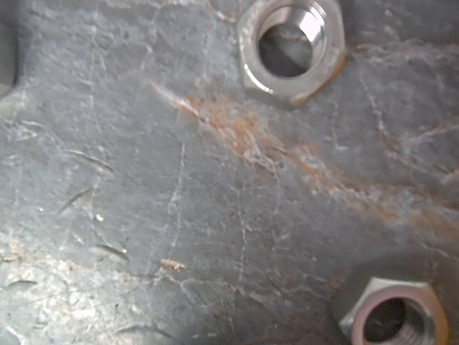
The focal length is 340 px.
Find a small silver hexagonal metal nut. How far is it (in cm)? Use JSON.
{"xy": [391, 316], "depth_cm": 9.4}
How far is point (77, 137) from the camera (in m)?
0.095
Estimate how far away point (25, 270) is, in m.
0.100
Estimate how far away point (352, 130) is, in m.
0.090
